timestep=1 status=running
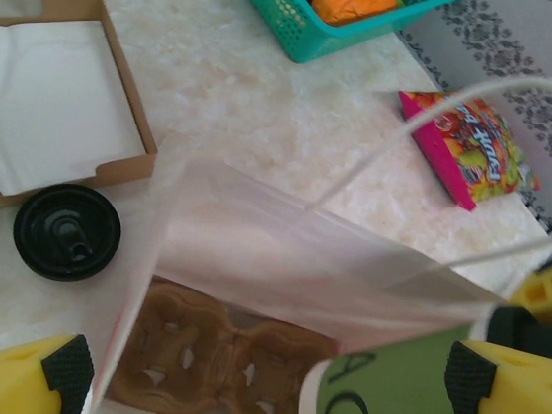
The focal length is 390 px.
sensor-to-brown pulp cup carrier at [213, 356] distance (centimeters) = 36.2
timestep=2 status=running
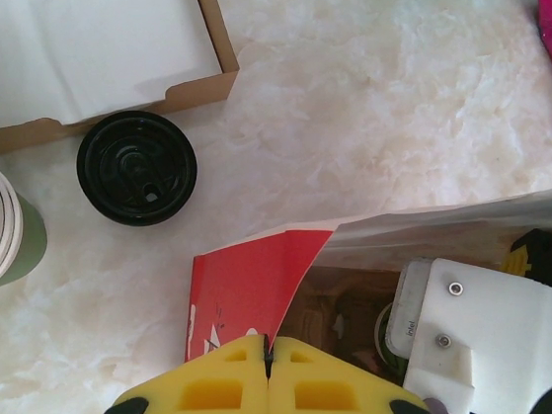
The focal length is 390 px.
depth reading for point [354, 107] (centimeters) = 40.4
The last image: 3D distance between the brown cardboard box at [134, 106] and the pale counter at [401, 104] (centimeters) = 27.2
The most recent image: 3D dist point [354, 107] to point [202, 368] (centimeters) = 36.9
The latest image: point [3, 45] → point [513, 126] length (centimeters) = 52.0
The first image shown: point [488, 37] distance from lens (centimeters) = 67.9
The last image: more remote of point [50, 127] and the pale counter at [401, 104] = pale counter at [401, 104]
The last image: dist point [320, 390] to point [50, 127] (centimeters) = 29.4
